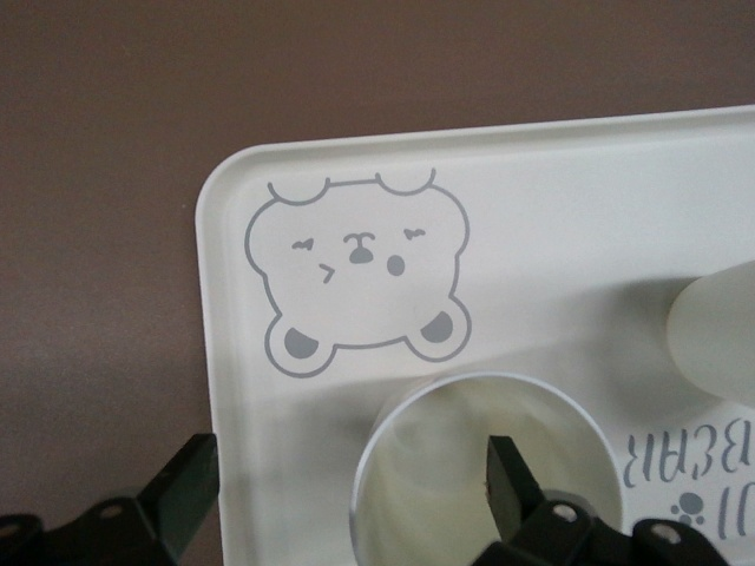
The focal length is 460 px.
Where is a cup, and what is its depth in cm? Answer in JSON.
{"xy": [711, 315], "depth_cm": 18.6}
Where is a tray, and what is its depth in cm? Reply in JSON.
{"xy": [533, 250], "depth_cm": 21.7}
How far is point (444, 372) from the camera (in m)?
0.209
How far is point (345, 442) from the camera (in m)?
0.204
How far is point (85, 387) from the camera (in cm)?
20.2
